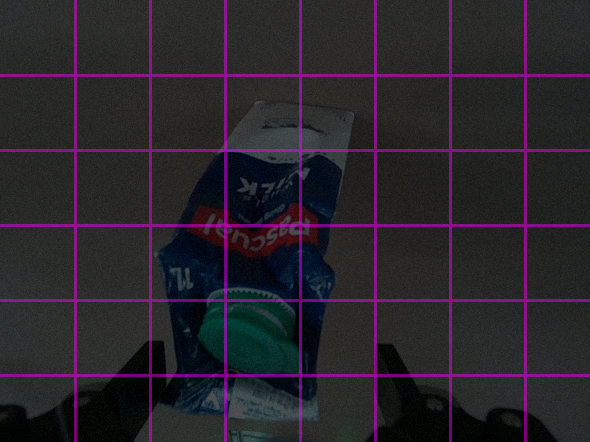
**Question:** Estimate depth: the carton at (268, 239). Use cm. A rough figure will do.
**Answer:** 14 centimeters.

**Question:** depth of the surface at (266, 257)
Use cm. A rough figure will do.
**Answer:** 13 centimeters.

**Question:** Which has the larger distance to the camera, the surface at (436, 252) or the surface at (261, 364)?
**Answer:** The surface at (436, 252).

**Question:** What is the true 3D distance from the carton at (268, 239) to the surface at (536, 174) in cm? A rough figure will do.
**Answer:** 24 centimeters.

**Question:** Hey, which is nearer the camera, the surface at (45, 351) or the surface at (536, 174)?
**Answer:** The surface at (536, 174).

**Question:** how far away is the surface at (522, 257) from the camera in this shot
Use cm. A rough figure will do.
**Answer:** 31 centimeters.

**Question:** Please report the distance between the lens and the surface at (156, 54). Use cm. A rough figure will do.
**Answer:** 26 centimeters.

